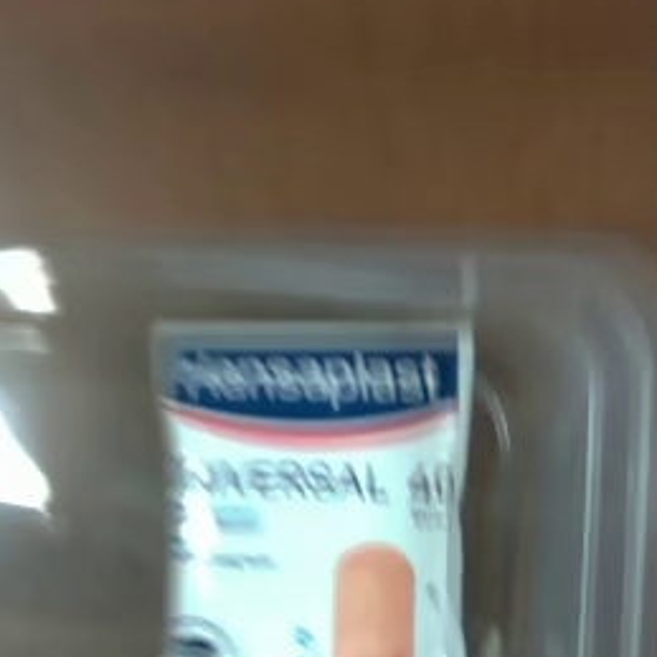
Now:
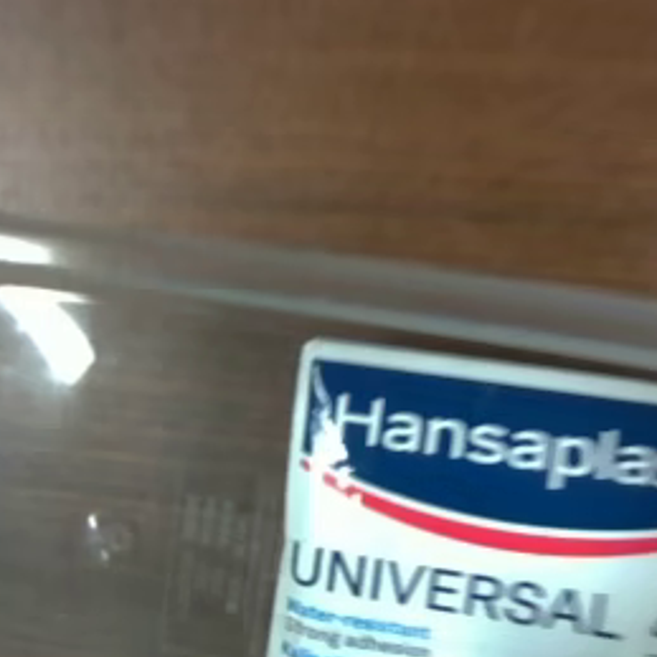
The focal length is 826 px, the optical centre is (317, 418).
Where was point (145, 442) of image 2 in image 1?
[76, 429]
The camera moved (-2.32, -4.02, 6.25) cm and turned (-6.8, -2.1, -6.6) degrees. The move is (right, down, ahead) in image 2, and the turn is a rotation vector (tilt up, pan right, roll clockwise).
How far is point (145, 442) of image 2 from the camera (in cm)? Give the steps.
Same point in image 1: (76, 429)
Lens distortion: small
With the camera's turn undone = (76, 429) rotated by (6.8, 2.1, 6.6) degrees = (113, 305)
Disparity in y = 305 - 442 = -137 px
Pixels from centre = 305 - 418 = -113 px
Depth = (focal length · move down - pixels from centre · move ahead) / disparity = (826 · (-4.02) - (-113) · 6.25) / (-137) = (-3320.52 - (-706.25)) / (-137) = -2614.27 / (-137) = 19.1 cm
